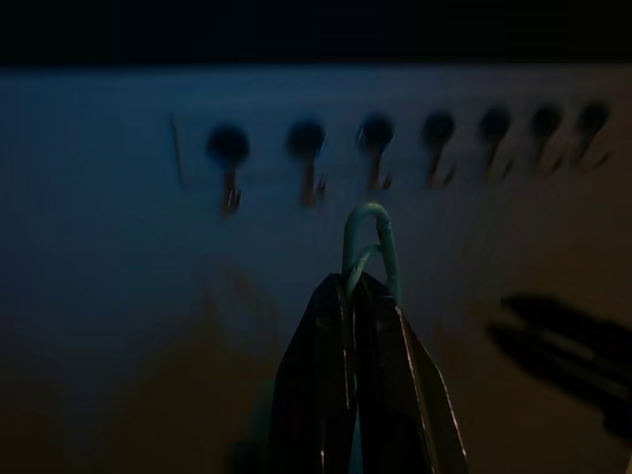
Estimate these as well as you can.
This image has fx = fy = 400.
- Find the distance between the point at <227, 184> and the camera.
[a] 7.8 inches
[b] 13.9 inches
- [a]
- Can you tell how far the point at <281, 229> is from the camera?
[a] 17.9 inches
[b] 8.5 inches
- [b]
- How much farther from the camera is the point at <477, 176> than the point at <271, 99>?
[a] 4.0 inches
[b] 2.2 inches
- [b]
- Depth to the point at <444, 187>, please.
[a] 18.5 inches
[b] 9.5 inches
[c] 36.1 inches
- [b]
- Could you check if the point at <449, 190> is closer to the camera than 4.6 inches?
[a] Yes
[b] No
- [b]
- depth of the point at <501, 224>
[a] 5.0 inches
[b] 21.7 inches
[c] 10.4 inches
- [c]
